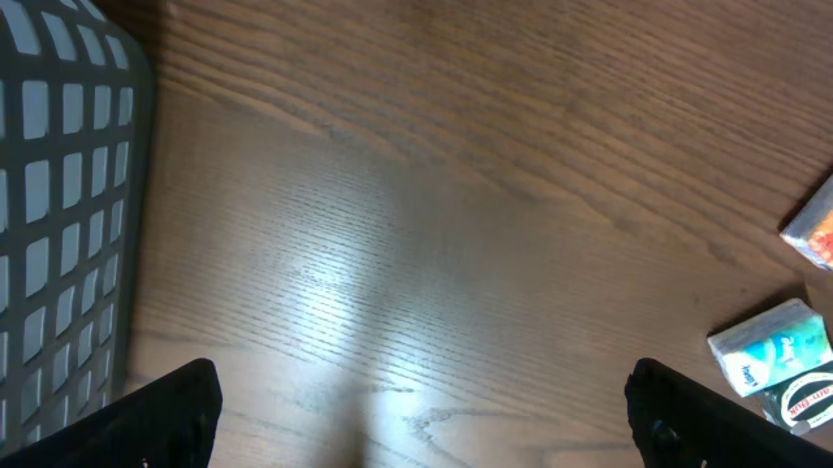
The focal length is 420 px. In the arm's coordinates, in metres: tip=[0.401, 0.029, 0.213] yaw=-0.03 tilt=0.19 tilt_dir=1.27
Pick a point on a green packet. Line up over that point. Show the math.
Green packet: at (771, 349)
Spot straight below the gripper: (402, 201)
Offset right in the image ≈ 0.287 m
Offset up in the image ≈ -0.112 m
Image right, in the arm's axes = (cos(yaw), sin(yaw)) = (cos(-0.03), sin(-0.03)) = (1.000, -0.030)
Image up, in the arm's axes = (-sin(yaw), cos(yaw)) = (0.030, 1.000)
Move = offset right × image right + offset up × image up = 0.287 × (1.000, -0.030) + (-0.112) × (0.030, 1.000) = (0.284, -0.121) m
Goal = tip + move = (0.401, 0.029) + (0.284, -0.121) = (0.685, -0.092) m
Length of the move = √(0.284² + (-0.121)²) = 0.309 m
Lined up before the move (within 0.02 m)? 0.309 ≥ 0.02, so no
